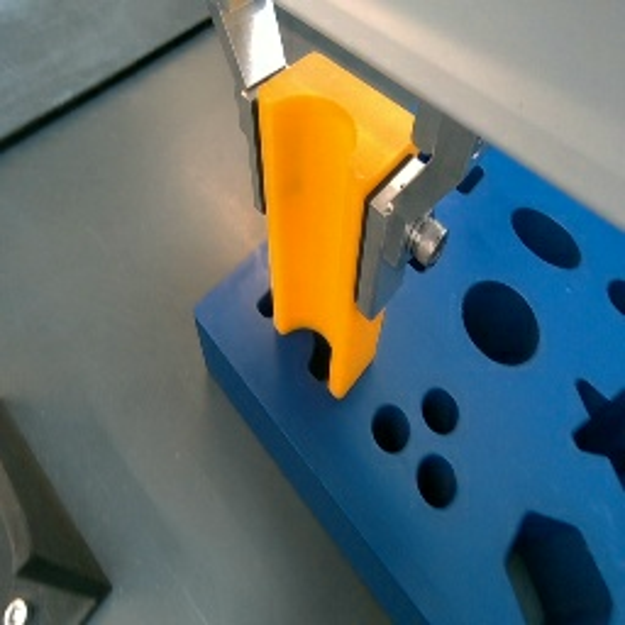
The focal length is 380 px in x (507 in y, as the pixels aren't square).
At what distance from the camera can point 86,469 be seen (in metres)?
0.217

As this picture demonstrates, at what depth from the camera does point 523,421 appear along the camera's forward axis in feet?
0.611

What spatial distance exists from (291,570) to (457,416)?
105 millimetres

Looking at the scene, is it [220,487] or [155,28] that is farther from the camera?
[155,28]

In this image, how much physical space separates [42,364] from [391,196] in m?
0.240

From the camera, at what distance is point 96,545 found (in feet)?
0.657

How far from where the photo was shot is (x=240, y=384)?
19.9 centimetres

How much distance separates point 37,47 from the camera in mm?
334

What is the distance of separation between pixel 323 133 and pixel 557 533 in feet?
0.559

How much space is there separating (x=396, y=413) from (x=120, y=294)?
19.9 centimetres

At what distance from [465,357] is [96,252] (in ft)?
0.854

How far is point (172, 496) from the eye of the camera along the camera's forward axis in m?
0.213

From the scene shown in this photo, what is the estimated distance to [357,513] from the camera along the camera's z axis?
0.165 m

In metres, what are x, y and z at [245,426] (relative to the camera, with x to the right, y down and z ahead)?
(-0.036, 0.052, 0.232)

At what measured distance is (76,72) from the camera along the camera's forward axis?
35.0cm

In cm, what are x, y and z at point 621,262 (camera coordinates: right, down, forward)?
(19.6, -2.3, 23.4)

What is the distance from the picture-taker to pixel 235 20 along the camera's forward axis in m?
0.123

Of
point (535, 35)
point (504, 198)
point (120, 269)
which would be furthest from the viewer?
point (120, 269)

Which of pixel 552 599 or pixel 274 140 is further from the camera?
pixel 552 599

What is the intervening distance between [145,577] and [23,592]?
0.183ft

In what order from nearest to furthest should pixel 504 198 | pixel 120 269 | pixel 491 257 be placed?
pixel 491 257 < pixel 504 198 < pixel 120 269

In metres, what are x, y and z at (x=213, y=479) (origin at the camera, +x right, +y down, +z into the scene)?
(-0.052, 0.072, 0.218)
